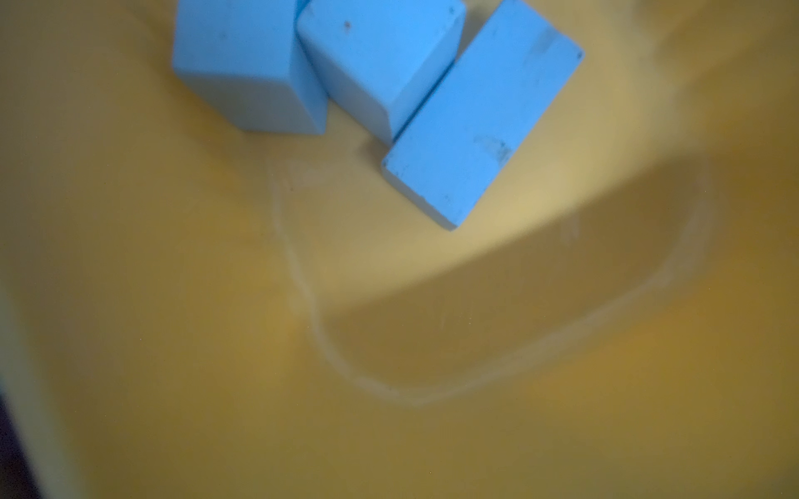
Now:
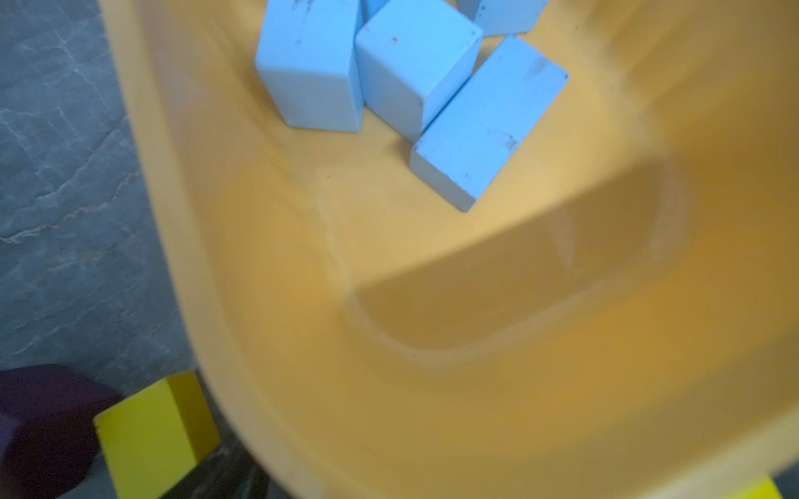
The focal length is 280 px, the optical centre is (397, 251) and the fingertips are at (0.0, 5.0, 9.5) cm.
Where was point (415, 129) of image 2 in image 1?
[386, 135]
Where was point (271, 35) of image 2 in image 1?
[188, 29]
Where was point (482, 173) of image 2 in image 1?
[465, 194]
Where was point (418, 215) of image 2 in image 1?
[395, 233]
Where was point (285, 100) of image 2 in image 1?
[223, 105]
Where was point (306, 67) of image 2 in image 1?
[236, 70]
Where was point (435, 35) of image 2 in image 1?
[402, 17]
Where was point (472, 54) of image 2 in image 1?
[453, 35]
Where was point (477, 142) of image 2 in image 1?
[460, 153]
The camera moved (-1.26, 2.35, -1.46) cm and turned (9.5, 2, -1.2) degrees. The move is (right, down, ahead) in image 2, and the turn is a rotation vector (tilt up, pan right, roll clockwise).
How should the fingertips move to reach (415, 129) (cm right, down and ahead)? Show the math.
In image 1: (386, 135)
Lens distortion: small
Without the rotation = (386, 135) rotated by (-9.5, -2, 1.2) degrees = (379, 186)
Parallax in y = 186 - 129 = 57 px
Pixels from centre = 186 - 251 = -65 px
Depth = (focal length * move down - pixels from centre * move ahead) / parallax = (280 * 2.35 - (-65) * (-1.46)) / 57 = (658 - 94.9) / 57 = 563.1 / 57 = 9.9 cm
Right of the camera ~ 0.6 cm
Down from the camera ~ -4.0 cm
From the fingertips = (right, down, depth) - fingertips = (0.6, -4.0, 9.9) - (0.0, 5.0, 9.5) = (0.6, -9.0, 0.4) cm
Is that point where the fingertips would close? no
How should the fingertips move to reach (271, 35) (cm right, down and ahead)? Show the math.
In image 1: (188, 29)
Lens distortion: small
Without the rotation = (188, 29) rotated by (-9.5, -2, 1.2) degrees = (200, 88)
Parallax in x = 200 - 271 = -71 px
Pixels from centre = 200 - 397 = -197 px
Depth = (focal length * move right - pixels from centre * move ahead) / parallax = (280 * (-1.26) - (-197) * (-1.46)) / (-71) = (-352.8 - 287.62) / (-71) = -640.42 / (-71) = 9.0 cm
Right of the camera ~ -4.1 cm
Down from the camera ~ -6.5 cm
From the fingertips = (right, down, depth) - fingertips = (-4.1, -6.5, 9.0) - (0.0, 5.0, 9.5) = (-4.1, -11.5, -0.5) cm
Is that point where the fingertips would close? no
